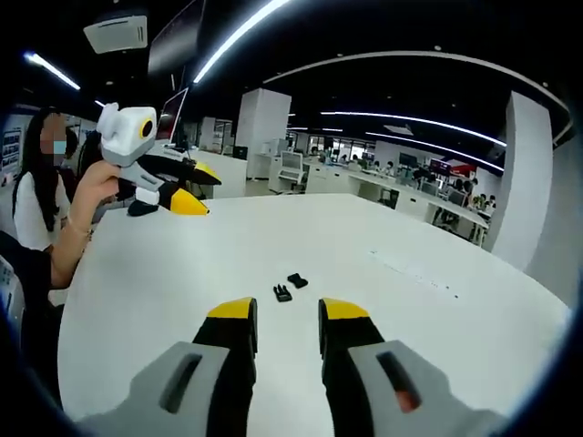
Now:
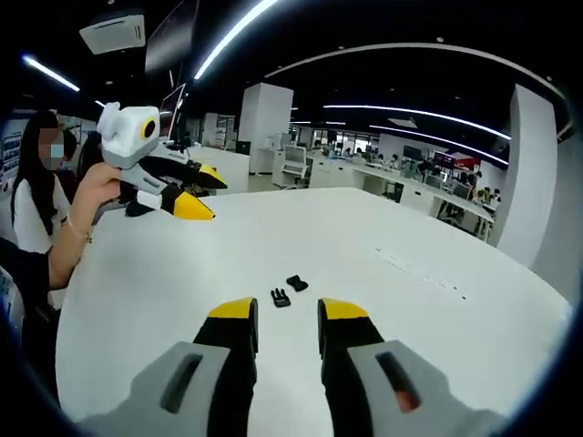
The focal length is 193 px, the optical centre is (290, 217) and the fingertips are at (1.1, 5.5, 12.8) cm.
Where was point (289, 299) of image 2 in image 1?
[290, 295]
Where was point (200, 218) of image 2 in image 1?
[195, 213]
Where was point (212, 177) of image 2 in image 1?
[207, 174]
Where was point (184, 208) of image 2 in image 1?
[180, 204]
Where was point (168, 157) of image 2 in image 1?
[164, 155]
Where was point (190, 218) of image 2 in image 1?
[186, 213]
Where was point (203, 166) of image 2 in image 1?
[198, 163]
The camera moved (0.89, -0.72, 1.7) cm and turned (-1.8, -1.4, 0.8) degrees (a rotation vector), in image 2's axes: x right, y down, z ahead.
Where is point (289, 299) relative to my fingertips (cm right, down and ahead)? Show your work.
Same point in image 1: (290, 295)
Lens distortion: too large to triangulate
Depth by eye ≈ 23.8 cm
Right of the camera ≈ -0.2 cm
Down from the camera ≈ 10.9 cm
From the fingertips = (right, down, depth) - fingertips = (-0.2, 10.9, 23.8) - (1.1, 5.5, 12.8) = (-1.3, 5.4, 11.0) cm
Would the fingertips close on that exact spot? no
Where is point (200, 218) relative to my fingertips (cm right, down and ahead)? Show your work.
Same point in image 1: (195, 213)
Lens distortion: too large to triangulate
Depth by eye ≈ 21.5 cm
Right of the camera ≈ -10.8 cm
Down from the camera ≈ 0.0 cm
From the fingertips = (right, down, depth) - fingertips = (-10.8, 0.0, 21.5) - (1.1, 5.5, 12.8) = (-11.9, -5.5, 8.7) cm
Would the fingertips close on that exact spot? no
